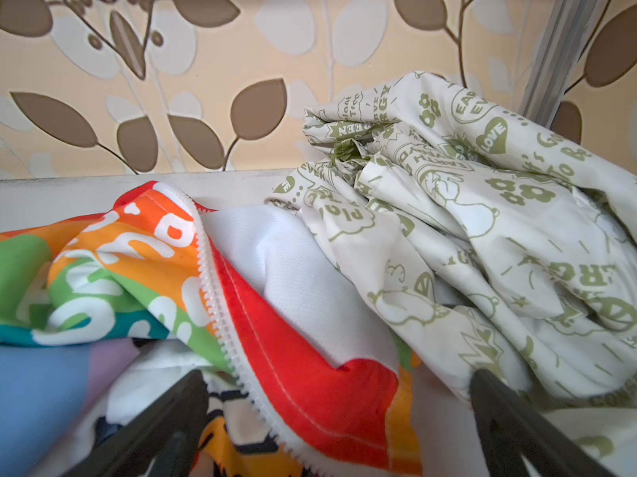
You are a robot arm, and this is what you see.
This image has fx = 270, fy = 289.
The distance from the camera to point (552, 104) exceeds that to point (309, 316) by 10 inches.
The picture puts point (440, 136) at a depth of 10 inches.
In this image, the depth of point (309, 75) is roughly 16 inches.
